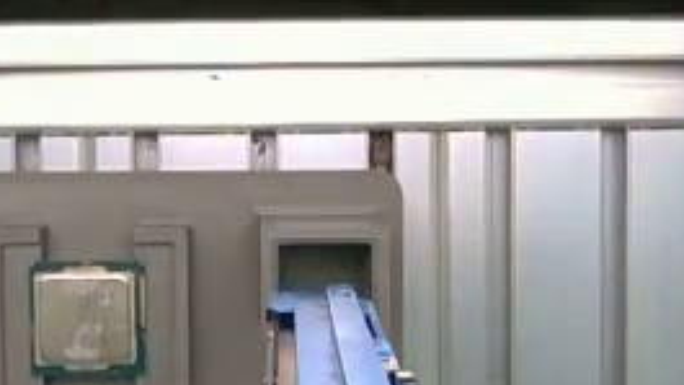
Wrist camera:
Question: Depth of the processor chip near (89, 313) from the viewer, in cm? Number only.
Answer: 32.8

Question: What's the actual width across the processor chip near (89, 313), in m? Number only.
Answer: 0.034

